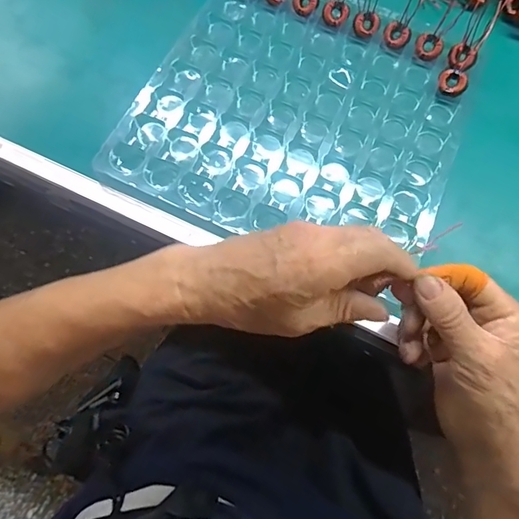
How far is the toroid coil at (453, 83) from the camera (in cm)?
44.2
